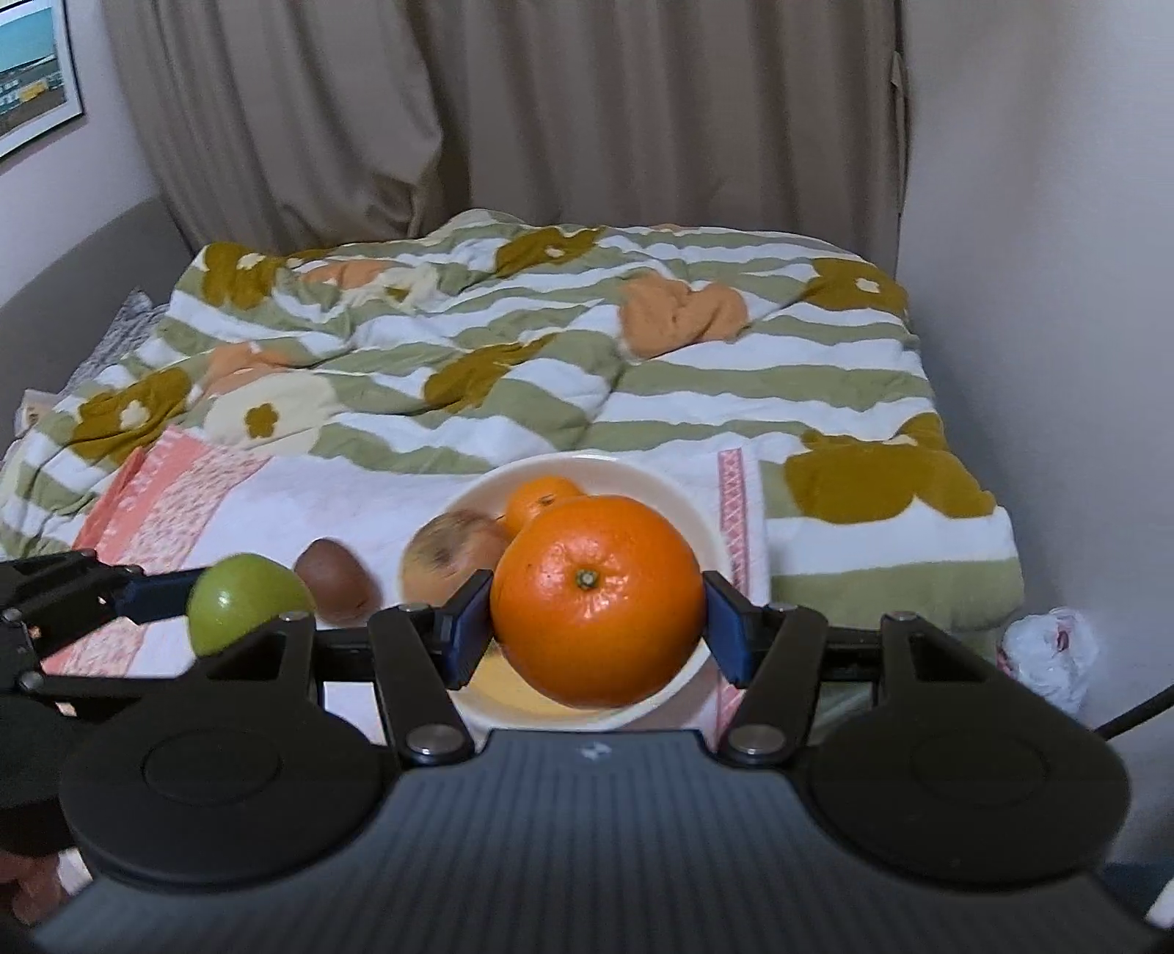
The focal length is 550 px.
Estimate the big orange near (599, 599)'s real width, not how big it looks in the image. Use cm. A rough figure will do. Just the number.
5
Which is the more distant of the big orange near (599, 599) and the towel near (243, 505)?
towel
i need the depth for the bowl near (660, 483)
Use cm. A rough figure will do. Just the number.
36
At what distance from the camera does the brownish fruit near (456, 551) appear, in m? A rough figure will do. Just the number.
0.29
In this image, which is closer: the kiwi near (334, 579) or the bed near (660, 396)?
kiwi
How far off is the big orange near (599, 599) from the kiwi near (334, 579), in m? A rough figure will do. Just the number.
0.28
